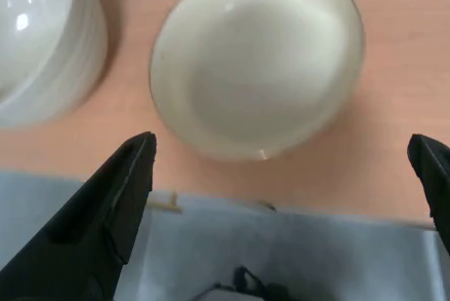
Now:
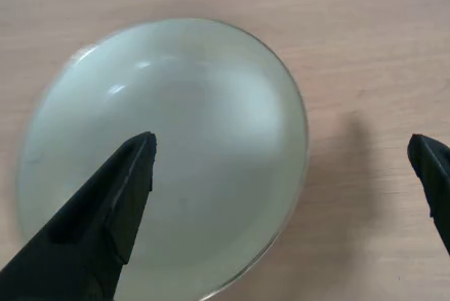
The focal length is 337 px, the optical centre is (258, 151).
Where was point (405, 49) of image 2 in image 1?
out of view
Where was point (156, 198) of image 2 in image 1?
[238, 95]
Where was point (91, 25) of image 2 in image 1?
out of view
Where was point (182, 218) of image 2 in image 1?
[256, 110]
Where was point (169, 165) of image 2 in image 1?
[251, 73]
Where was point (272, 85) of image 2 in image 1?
[339, 19]
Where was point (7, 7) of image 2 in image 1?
out of view
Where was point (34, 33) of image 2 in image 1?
out of view
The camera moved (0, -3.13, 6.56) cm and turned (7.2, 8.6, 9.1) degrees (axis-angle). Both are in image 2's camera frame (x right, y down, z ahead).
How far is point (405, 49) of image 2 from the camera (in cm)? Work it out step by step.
Same point in image 1: out of view, so can't triangulate
Estimated depth ≈ 20.4 cm
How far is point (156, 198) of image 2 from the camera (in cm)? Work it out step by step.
Same point in image 1: (238, 95)
Lens distortion: small
With the camera's turn undone = (238, 95) rotated by (-7.2, -8.6, -9.1) degrees = (182, 145)
Parallax in y = 145 - 198 = -53 px
Pixels from centre = 145 - 151 = -6 px
Depth = (focal length * move down - pixels from centre * move ahead) / parallax = (337 * (-3.13) - (-6) * 6.56) / (-53) = (-1054.81 - (-39.36)) / (-53) = -1015.45 / (-53) = 19.2 cm
